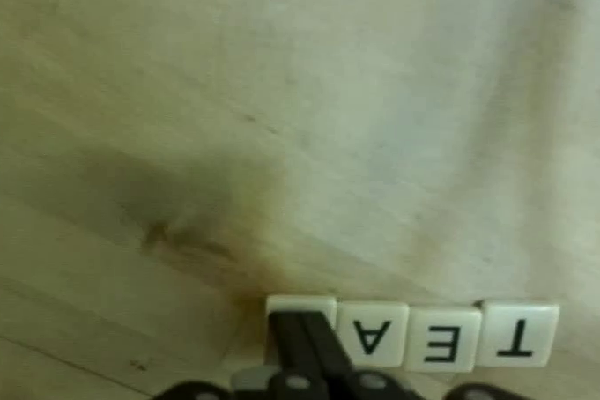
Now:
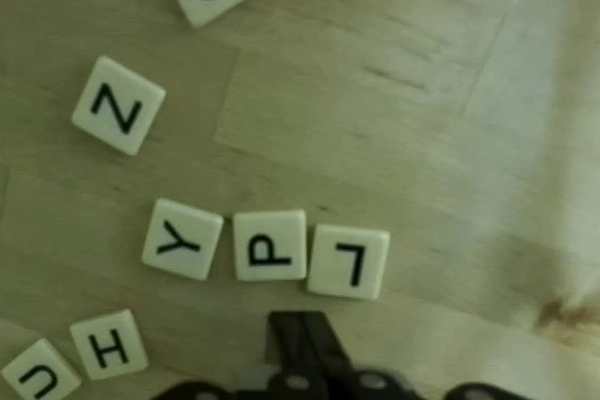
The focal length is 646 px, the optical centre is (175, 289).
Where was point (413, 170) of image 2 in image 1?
[13, 69]
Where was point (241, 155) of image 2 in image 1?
out of view
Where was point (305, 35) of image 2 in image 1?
out of view
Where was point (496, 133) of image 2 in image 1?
[89, 38]
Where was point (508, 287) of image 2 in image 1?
[115, 203]
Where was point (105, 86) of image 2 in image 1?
out of view
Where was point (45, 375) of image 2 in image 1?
out of view
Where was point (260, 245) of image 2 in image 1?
out of view
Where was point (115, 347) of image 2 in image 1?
out of view
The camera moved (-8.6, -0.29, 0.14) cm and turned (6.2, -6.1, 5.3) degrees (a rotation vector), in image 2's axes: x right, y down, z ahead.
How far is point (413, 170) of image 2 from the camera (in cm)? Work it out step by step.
Match in image 1: (13, 69)
Lens distortion: small
Corrected for the turn = (13, 69) rotated by (-6.2, 6.1, -5.3) degrees = (73, 160)
Parallax in x = 73 - 413 = -340 px
Pixels from centre = 73 - 175 = -102 px
Depth = (focal length * move right - pixels from centre * move ahead) / parallax = (646 * (-8.6) - (-102) * 0.14) / (-340) = (-5555.6 - (-14.28)) / (-340) = -5541.32 / (-340) = 16.3 cm
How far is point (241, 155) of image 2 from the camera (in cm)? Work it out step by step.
Match in image 1: out of view, so can't triangulate
Depth ~ 16.8 cm
